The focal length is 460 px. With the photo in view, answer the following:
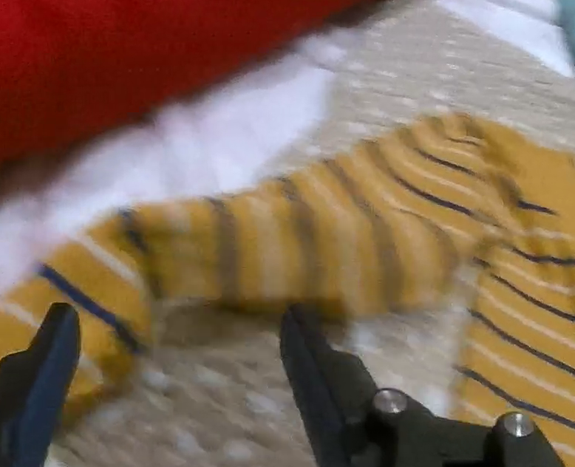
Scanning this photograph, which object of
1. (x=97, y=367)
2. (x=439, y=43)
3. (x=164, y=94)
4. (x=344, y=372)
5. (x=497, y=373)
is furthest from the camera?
(x=439, y=43)

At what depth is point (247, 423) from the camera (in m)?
0.20

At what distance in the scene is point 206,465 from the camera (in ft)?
0.58

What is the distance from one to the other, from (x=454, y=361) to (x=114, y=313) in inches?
7.62

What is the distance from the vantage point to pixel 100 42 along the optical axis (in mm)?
218

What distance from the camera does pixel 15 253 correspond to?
21.2 centimetres

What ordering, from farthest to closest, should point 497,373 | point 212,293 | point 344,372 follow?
point 497,373 → point 212,293 → point 344,372

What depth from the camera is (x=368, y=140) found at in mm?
341

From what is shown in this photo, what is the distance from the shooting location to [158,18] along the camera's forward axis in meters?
0.24

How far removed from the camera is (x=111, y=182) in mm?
269

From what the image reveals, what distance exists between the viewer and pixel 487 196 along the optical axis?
0.31 meters

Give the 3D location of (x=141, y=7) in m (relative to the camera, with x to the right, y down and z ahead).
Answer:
(-0.080, -0.131, 0.229)

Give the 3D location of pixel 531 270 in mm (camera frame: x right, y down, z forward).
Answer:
(184, 30, 303)

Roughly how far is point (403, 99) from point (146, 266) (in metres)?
0.30

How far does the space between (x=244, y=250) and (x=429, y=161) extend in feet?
0.59

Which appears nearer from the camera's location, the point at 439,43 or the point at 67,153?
the point at 67,153

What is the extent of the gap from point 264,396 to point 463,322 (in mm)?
141

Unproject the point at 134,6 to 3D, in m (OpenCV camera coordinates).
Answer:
(-0.083, -0.131, 0.226)

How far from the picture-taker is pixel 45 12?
0.19 metres

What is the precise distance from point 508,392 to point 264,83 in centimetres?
30.2

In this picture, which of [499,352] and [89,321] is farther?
[499,352]

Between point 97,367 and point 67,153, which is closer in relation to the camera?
point 97,367

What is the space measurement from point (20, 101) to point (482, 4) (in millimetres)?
860
